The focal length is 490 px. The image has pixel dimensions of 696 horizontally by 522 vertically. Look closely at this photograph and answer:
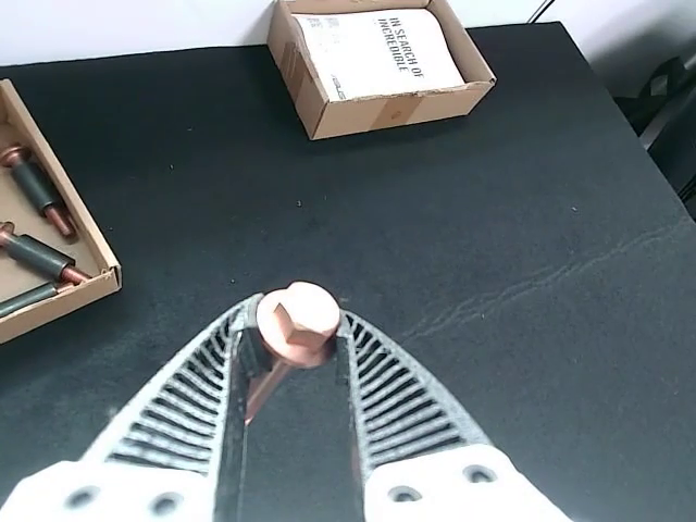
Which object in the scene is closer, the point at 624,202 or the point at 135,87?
the point at 135,87

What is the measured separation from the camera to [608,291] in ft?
1.630

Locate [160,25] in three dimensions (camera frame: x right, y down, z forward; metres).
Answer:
(-0.147, -0.191, 0.414)

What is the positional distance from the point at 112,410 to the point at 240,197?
7.06 inches

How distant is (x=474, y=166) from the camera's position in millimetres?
510

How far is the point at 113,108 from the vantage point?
0.392m

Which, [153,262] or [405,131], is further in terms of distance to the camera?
[405,131]

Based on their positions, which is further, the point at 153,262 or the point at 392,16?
the point at 392,16

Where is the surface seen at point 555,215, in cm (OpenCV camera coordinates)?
(22.8, -4.0, 51.9)

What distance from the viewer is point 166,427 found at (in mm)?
89

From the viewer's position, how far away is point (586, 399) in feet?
1.418

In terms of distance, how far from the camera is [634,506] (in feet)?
1.321

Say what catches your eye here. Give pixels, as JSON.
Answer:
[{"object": "copper bolt", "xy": [291, 318]}]

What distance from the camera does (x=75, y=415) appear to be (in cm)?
29.4

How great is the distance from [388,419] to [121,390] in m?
0.263

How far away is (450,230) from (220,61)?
0.262 metres

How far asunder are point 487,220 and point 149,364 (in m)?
0.331

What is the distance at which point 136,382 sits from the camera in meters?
0.312
